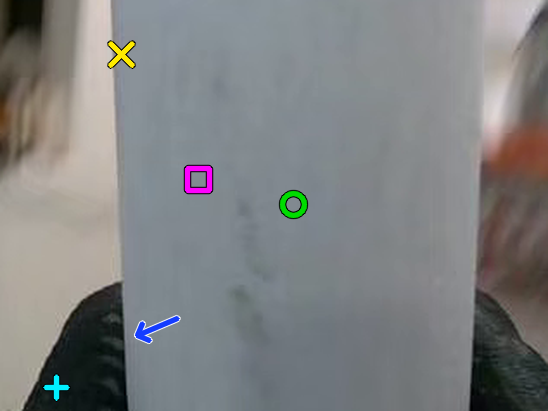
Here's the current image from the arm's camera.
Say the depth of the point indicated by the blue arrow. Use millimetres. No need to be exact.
63
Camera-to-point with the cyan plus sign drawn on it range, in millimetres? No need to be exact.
65
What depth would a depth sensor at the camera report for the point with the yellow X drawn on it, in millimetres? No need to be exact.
63
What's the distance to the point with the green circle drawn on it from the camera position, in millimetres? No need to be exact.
57
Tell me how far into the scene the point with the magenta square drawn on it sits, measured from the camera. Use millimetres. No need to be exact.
59
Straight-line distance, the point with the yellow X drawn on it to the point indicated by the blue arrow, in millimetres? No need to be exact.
25
